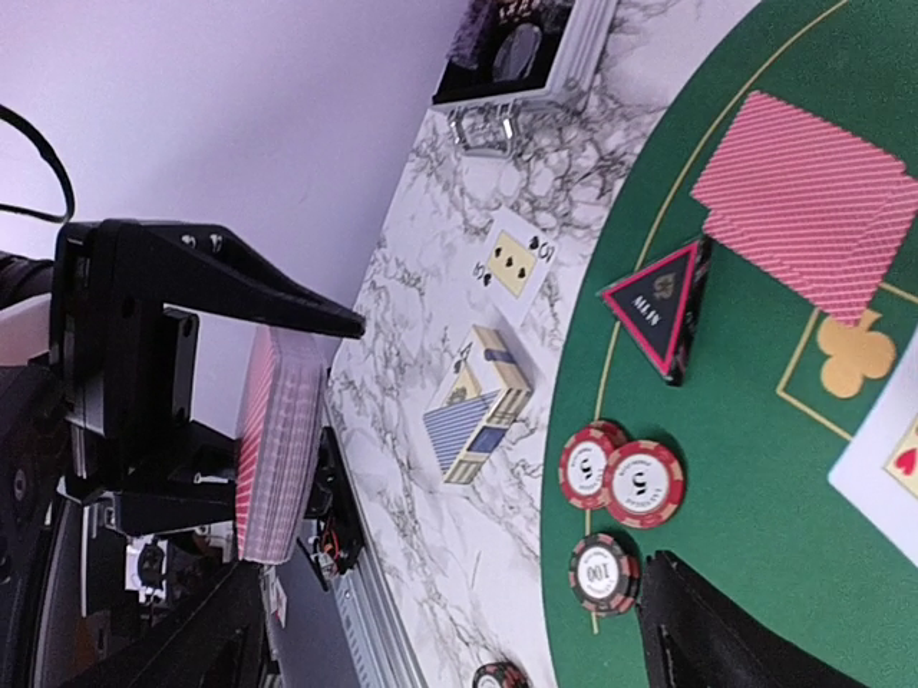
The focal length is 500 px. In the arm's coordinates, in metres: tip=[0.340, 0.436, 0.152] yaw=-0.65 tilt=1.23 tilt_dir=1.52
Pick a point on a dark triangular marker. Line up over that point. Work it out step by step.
Dark triangular marker: pixel (654, 301)
Spot straight below the gripper: (746, 546)
Gap right in the picture ~ -0.018 m
Gap up in the picture ~ 0.113 m
Picture right, in the arm's axes = (cos(yaw), sin(yaw)) = (cos(-0.65), sin(-0.65)) = (0.796, -0.605)
Picture up, in the arm's axes = (-sin(yaw), cos(yaw)) = (0.605, 0.796)
Move = gap right * picture right + gap up * picture up = -0.018 * (0.796, -0.605) + 0.113 * (0.605, 0.796) = (0.054, 0.101) m
Goal = tip + move = (0.340, 0.436) + (0.054, 0.101) = (0.394, 0.537) m
Distance to move = sqrt(0.054**2 + 0.101**2) = 0.115 m
Lined up before moving (within 0.02 m)? 0.115 >= 0.02, so no
